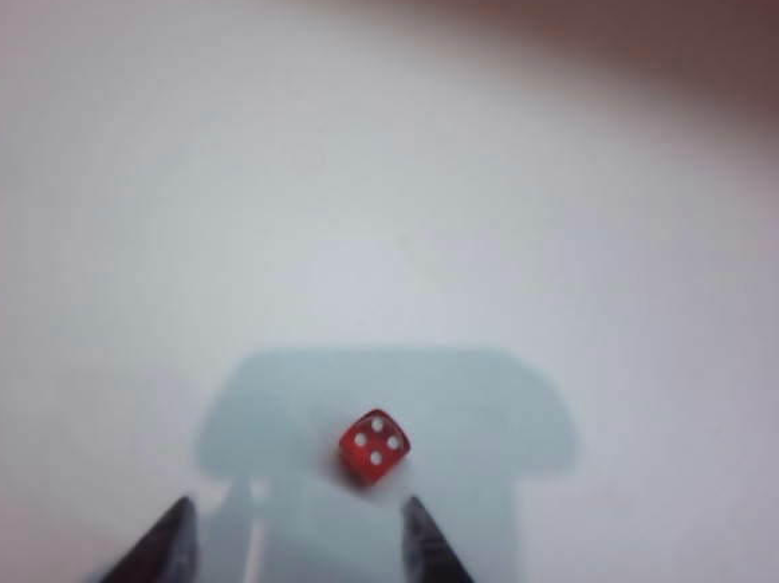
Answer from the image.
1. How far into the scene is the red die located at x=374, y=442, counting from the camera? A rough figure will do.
13 centimeters
